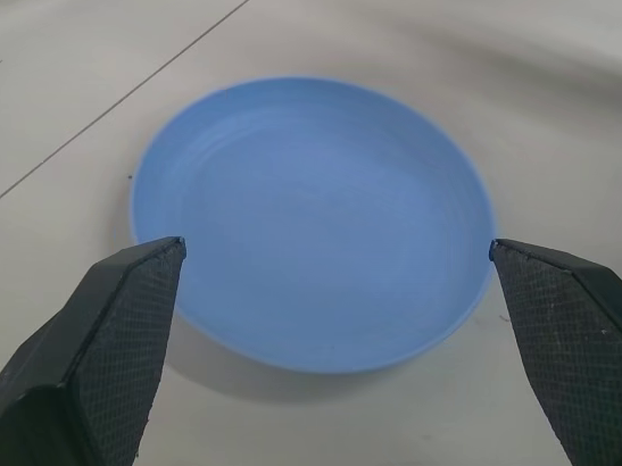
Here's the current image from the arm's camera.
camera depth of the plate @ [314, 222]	10 inches
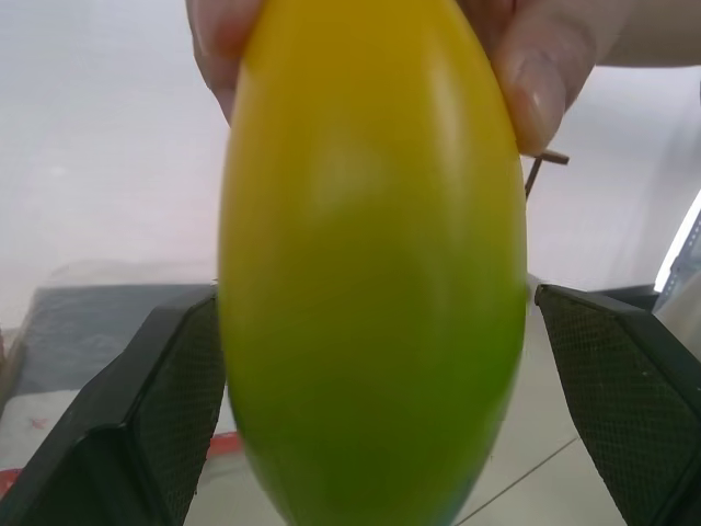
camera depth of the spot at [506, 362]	3 inches
